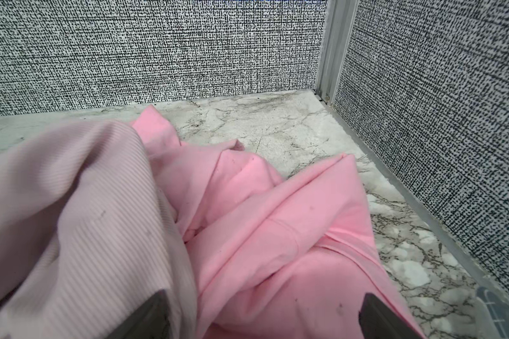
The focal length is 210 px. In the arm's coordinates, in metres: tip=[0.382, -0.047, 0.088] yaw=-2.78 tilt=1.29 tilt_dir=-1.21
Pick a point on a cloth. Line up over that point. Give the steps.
Cloth: pixel (74, 242)
Spot straight below the gripper: (262, 335)
Offset right in the picture ≈ -0.078 m
Offset up in the picture ≈ 0.016 m
Picture right, in the arm's axes = (cos(yaw), sin(yaw)) = (cos(-2.78), sin(-2.78)) = (-0.935, -0.354)
Picture up, in the arm's axes = (-sin(yaw), cos(yaw)) = (0.354, -0.935)
Move = offset right × picture right + offset up × picture up = -0.078 × (-0.935, -0.354) + 0.016 × (0.354, -0.935) = (0.079, 0.013) m
Goal = tip + move = (0.382, -0.047) + (0.079, 0.013) = (0.461, -0.034) m
Length of the move = √(0.079² + 0.013²) = 0.080 m
Already lined up (within 0.02 m)? 0.080 ≥ 0.02, so no
